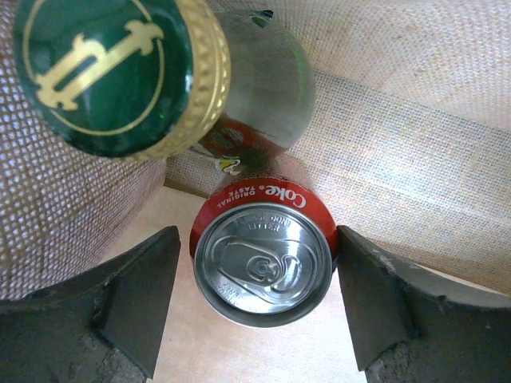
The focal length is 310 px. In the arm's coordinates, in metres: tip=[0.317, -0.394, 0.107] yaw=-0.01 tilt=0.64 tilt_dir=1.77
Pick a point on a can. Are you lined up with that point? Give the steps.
Can: at (264, 267)
Spot straight below the gripper: (255, 231)
Error right in the picture ≈ 0.009 m
Error up in the picture ≈ -0.001 m
Picture right, in the arm's axes = (cos(yaw), sin(yaw)) = (cos(-0.01), sin(-0.01)) = (1.000, -0.010)
Picture up, in the arm's axes = (-sin(yaw), cos(yaw)) = (0.010, 1.000)
Move = error right × picture right + error up × picture up = 0.009 × (1.000, -0.010) + (-0.001) × (0.010, 1.000) = (0.009, -0.001) m
Goal = tip + move = (0.317, -0.394) + (0.009, -0.001) = (0.326, -0.395) m
Length of the move = √(0.009² + (-0.001)²) = 0.009 m
Lined up (within 0.02 m)? 0.009 < 0.02, so yes
